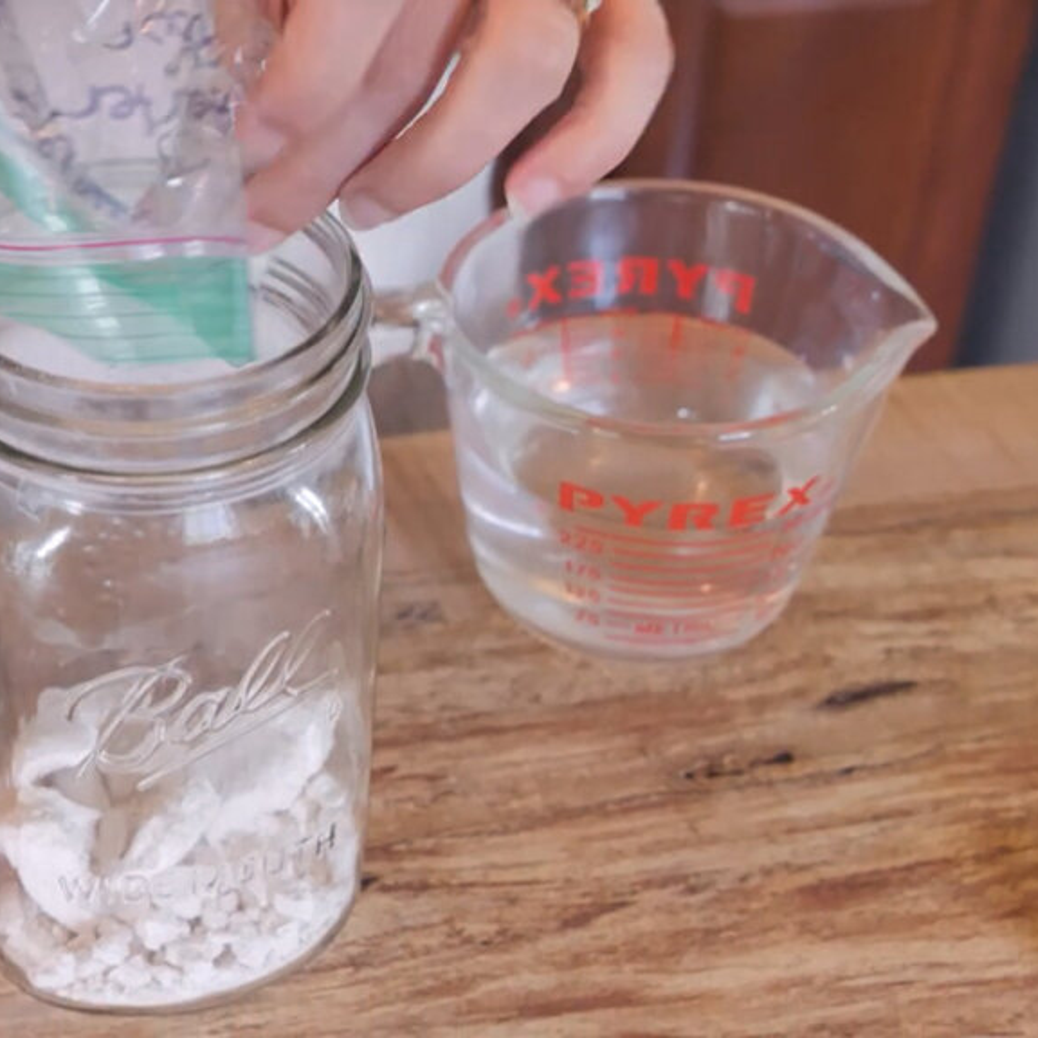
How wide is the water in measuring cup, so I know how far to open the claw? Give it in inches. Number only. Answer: 3.6
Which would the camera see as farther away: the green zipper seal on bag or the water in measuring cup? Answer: water in measuring cup
